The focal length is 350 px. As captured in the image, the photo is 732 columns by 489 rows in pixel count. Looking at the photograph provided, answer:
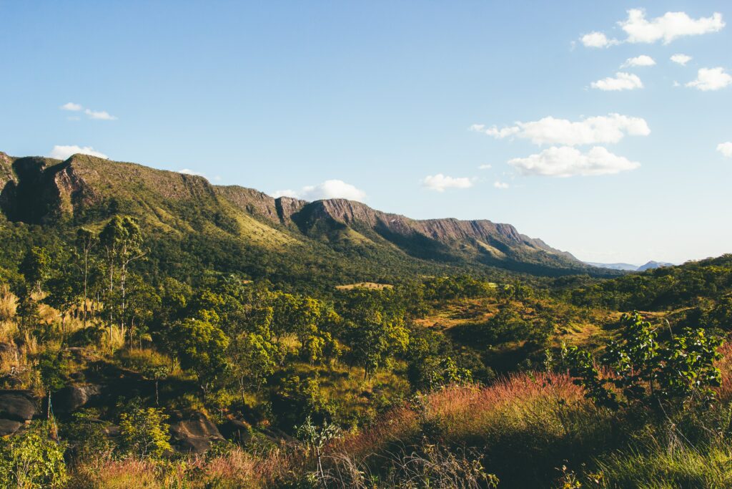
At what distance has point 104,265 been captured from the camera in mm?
31609

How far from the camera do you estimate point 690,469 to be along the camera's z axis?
3.96 m

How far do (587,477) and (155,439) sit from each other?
19.4 m

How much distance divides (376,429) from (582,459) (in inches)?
167

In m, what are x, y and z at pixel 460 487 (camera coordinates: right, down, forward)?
(1.39, 3.60, 5.20)

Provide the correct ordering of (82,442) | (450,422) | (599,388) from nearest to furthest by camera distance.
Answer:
1. (599,388)
2. (450,422)
3. (82,442)

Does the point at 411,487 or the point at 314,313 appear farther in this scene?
the point at 314,313

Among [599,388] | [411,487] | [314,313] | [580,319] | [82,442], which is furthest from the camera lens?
[580,319]

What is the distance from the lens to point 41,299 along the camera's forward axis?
24703mm

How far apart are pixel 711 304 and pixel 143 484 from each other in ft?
190

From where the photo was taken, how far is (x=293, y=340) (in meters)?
36.6

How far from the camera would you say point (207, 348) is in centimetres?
2361

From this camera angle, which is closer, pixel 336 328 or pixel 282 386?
pixel 282 386

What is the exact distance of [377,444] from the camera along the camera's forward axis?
7.31 meters

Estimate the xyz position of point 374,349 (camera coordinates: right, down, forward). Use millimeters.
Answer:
(745, 9521, 31781)

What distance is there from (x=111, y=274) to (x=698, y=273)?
8373 cm

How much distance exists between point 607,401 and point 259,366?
2445cm

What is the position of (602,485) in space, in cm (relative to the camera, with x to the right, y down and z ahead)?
(296, 302, 439)

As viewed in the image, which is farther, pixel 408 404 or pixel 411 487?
pixel 408 404

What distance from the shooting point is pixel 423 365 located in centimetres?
3188

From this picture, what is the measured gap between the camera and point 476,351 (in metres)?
43.0

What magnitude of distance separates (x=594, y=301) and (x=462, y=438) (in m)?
67.6

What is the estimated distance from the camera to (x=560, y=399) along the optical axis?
6.87m
